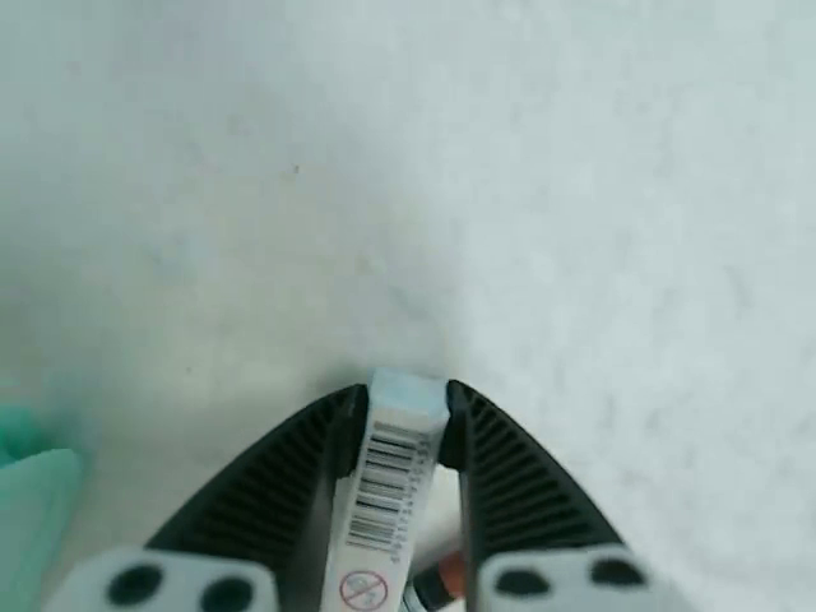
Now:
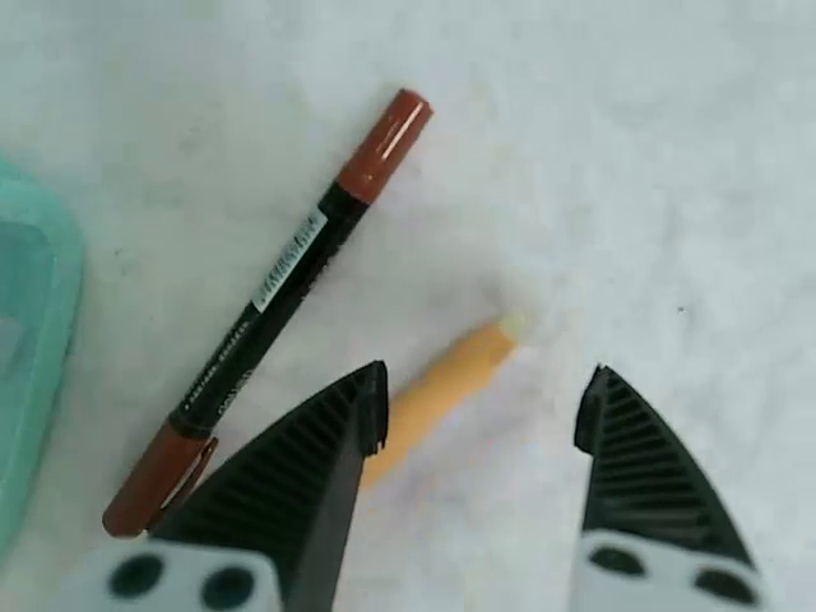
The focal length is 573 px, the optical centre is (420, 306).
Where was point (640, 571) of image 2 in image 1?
on the gripper
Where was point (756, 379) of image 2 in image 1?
out of view
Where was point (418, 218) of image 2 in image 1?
hidden
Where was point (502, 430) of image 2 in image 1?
out of view
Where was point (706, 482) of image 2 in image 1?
on the gripper
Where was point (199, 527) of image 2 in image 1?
on the gripper
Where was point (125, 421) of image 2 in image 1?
out of view
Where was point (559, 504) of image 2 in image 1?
out of view
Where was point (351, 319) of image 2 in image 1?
out of view
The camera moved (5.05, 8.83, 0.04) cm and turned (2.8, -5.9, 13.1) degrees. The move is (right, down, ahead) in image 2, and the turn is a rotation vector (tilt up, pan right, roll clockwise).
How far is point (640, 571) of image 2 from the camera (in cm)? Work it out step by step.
Match in image 1: it moves with the camera, so can't triangulate
Depth ≈ 7.6 cm
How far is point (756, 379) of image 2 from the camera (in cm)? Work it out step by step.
Match in image 1: out of view, so can't triangulate
Depth ≈ 13.9 cm
